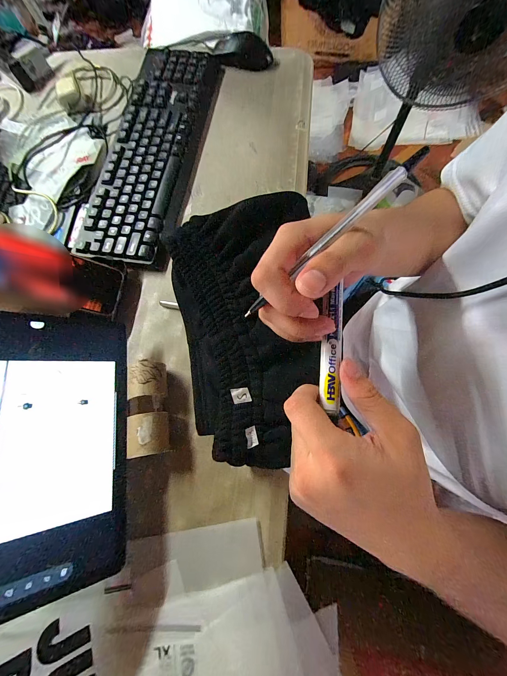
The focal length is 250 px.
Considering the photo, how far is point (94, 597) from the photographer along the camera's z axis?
25.8 cm

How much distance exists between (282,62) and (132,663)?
895 millimetres

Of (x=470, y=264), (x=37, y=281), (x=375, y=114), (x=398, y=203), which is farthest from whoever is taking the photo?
(x=375, y=114)

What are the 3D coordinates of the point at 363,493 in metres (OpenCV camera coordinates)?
(0.061, 0.086, 0.140)

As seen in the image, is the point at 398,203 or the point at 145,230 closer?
the point at 145,230

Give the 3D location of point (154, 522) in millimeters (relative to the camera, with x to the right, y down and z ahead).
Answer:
(-105, 196, 272)

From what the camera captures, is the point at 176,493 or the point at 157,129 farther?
the point at 157,129

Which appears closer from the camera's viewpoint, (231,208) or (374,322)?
(231,208)

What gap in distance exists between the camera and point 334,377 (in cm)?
17.5

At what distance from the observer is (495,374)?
0.22 metres

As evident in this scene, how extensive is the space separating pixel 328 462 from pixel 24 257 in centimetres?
40.2

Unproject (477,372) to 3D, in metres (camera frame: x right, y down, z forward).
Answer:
(0.217, 0.034, 0.241)

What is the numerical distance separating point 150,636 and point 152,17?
1.27 m

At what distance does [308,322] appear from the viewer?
0.16 metres

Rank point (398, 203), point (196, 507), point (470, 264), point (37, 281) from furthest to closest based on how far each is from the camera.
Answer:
point (398, 203) → point (37, 281) → point (196, 507) → point (470, 264)

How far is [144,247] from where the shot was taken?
0.37 m

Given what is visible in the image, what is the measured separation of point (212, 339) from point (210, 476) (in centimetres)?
15.5

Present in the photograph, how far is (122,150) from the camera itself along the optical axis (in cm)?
41.8

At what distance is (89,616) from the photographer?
9.86 inches

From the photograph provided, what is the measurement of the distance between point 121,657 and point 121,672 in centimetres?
1.1

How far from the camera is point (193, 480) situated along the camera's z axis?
28.8 centimetres

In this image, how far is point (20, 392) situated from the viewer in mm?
241

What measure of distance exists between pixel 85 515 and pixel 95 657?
0.428 feet
